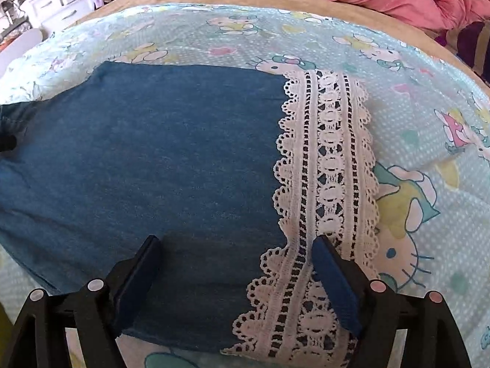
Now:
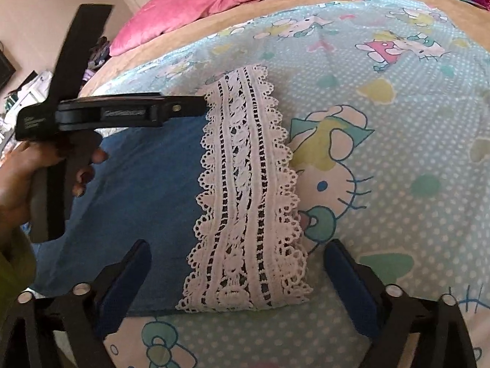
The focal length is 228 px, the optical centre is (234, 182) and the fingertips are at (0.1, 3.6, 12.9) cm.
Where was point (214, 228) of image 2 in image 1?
[288, 271]
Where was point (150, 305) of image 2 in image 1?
[176, 336]
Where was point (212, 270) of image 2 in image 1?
[287, 320]
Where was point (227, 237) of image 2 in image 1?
[305, 288]
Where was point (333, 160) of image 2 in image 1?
[405, 230]
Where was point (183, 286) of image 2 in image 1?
[232, 324]
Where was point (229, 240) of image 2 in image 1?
[306, 293]
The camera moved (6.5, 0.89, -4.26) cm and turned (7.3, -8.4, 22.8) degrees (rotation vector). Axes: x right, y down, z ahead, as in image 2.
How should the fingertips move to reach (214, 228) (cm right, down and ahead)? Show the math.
In image 1: (288, 271)
Lens distortion: small
Corrected for the turn = (288, 271) rotated by (-7.3, 8.4, -22.8) degrees = (369, 273)
Shift in x = 369 − 214 = 155 px
Pixels from centre = 369 − 234 = 135 px
Depth = (focal length × move right − pixels from centre × move ahead) ÷ shift = (228 × 6.5 − 135 × (-4.26)) ÷ 155 = (1482 − (-575.1)) ÷ 155 = 2057.1 ÷ 155 = 13.3 cm
Right of the camera = (x − centre x) × depth ÷ focal length = (214 − 234) × 13.3 ÷ 228 = -1.2 cm
Down from the camera = (y − centre y) × depth ÷ focal length = (228 − 182) × 13.3 ÷ 228 = 2.7 cm
Offset = (right, down, depth) − fingertips = (-1.2, 2.7, 13.3) − (0.1, 3.6, 12.9) = (-1.3, -0.9, 0.4) cm
Is that point where the fingertips would close? maybe
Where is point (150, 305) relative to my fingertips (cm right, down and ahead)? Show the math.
In image 1: (176, 336)
Lens distortion: too large to triangulate
Depth by eye ≈ 11.9 cm
Right of the camera ≈ -5.2 cm
Down from the camera ≈ 7.5 cm
Offset = (right, down, depth) − fingertips = (-5.2, 7.5, 11.9) − (0.1, 3.6, 12.9) = (-5.3, 3.9, -1.0) cm
Is that point where the fingertips would close? no
